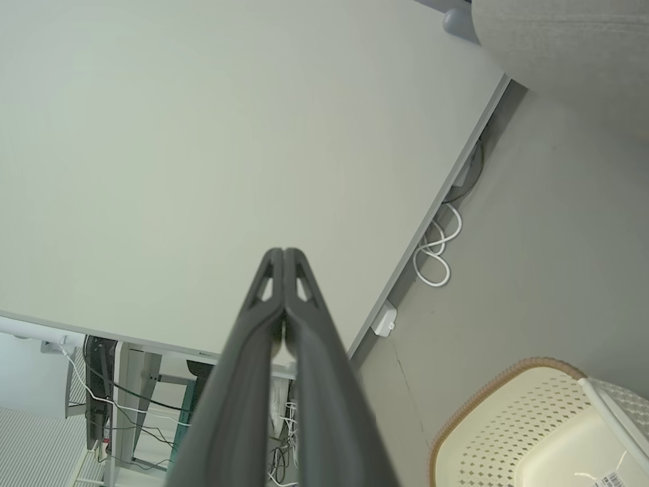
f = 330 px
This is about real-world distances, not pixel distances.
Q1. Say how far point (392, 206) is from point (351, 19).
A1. 15.2 inches

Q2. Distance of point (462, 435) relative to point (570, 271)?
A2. 11.9 inches

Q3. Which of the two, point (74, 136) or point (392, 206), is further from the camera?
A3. Point (392, 206)

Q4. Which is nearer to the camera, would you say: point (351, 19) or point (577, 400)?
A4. Point (577, 400)

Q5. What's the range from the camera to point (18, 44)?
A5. 19.6 inches

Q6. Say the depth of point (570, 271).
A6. 21.6 inches

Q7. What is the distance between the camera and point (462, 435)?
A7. 19.5 inches

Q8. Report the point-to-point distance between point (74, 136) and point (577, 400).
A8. 36.7 inches

